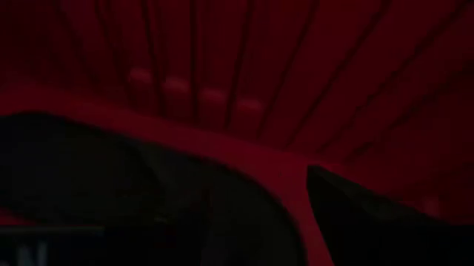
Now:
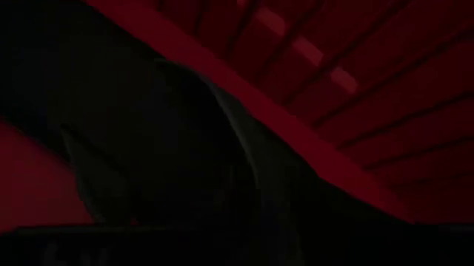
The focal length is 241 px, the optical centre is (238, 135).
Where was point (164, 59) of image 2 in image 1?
[121, 133]
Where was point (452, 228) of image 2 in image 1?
on the gripper
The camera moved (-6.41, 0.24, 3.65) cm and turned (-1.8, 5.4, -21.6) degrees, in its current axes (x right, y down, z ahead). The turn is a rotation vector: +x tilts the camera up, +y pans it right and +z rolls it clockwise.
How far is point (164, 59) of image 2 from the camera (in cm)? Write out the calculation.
In image 1: (121, 133)
Lens distortion: small
Without the rotation = (121, 133) rotated by (1.8, -5.4, 21.6) degrees = (103, 76)
Parallax in x = 103 - 164 = -61 px
Pixels from centre = 103 - 238 = -135 px
Depth = (focal length × move right - pixels from centre × move ahead) / parallax = (241 × (-6.41) - (-135) × 3.65) / (-61) = (-1544.81 - (-492.75)) / (-61) = -1052.06 / (-61) = 17.2 cm
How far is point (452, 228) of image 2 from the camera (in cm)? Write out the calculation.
In image 1: it moves with the camera, so can't triangulate
Depth by eye ≈ 3.5 cm
